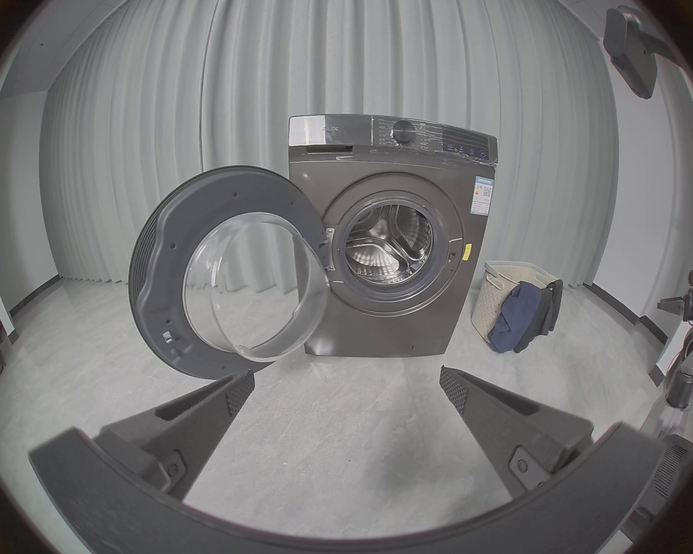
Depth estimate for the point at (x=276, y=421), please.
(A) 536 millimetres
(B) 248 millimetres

A

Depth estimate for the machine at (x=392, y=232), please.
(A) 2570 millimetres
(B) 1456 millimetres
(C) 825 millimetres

C

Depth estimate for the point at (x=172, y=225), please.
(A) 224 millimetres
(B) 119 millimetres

A

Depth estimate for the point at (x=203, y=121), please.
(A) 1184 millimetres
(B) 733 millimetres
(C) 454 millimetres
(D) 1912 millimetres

B

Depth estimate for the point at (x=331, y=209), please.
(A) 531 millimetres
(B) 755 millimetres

A

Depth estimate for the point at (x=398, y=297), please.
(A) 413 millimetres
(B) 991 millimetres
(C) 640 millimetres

C

